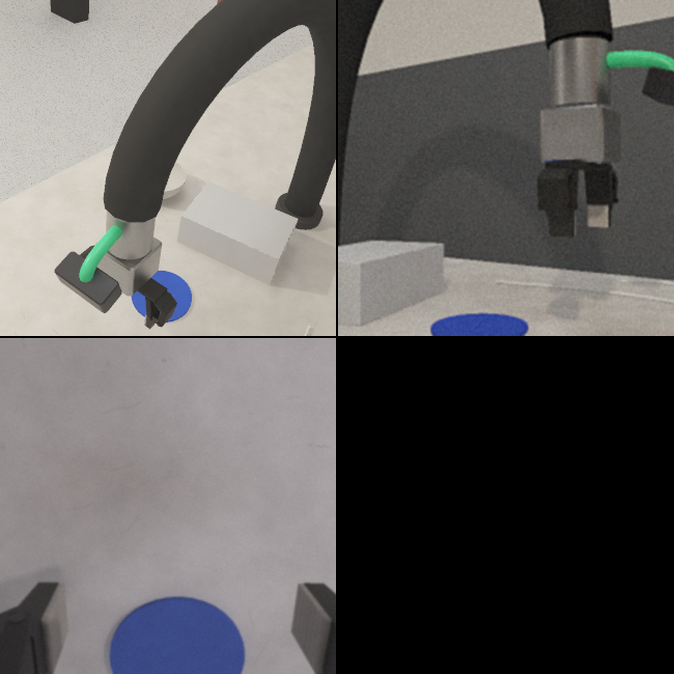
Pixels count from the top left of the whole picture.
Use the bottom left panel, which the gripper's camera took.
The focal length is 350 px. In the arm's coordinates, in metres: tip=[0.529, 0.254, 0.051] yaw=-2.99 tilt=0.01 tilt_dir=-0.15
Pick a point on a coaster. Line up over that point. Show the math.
Coaster: at (177, 640)
Going straight down, the gripper lands at: (170, 514)
Error right in the image ≈ 0.006 m
Error up in the image ≈ -0.090 m
Image right, in the arm's axes = (cos(yaw), sin(yaw)) = (cos(-2.99), sin(-2.99)) = (-0.989, -0.151)
Image up, in the arm's axes = (-sin(yaw), cos(yaw)) = (0.151, -0.989)
Move = error right × image right + error up × image up = 0.006 × (-0.989, -0.151) + (-0.090) × (0.151, -0.989) = (-0.020, 0.088) m
Target = tip + move = (0.529, 0.254) + (-0.020, 0.088) = (0.509, 0.342) m
Distance to move = √((-0.020)² + 0.088²) = 0.090 m
Lined up before the move (within 0.02 m)? 0.090 ≥ 0.02, so no
